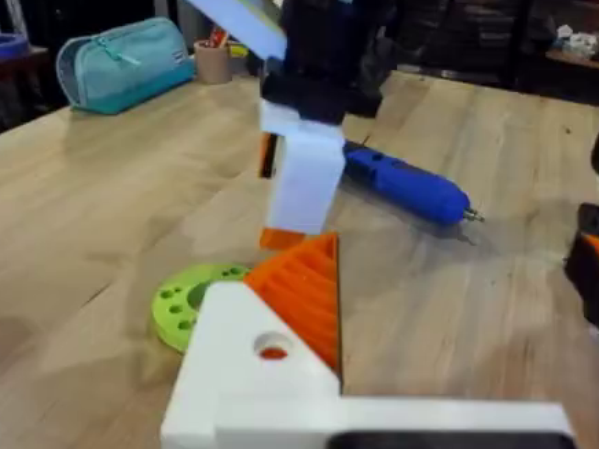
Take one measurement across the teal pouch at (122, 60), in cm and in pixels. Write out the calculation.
Real span ≈ 11.1 cm
Endpoints: (114, 28), (135, 105)
Apparent span = √((135 - 114)² + (105 - 28)²) = 80 px
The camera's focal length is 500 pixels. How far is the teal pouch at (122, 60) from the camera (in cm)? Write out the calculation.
Depth = focal length · real span / apparent span = 500 · 11.1 / 80 = 69.4 cm
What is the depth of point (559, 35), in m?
1.979
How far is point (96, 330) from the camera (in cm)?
38.5
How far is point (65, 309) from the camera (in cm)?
40.0
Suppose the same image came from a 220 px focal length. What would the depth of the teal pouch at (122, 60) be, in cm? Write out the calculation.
Depth = focal length · real span / apparent span = 220 · 11.1 / 80 = 30.5 cm
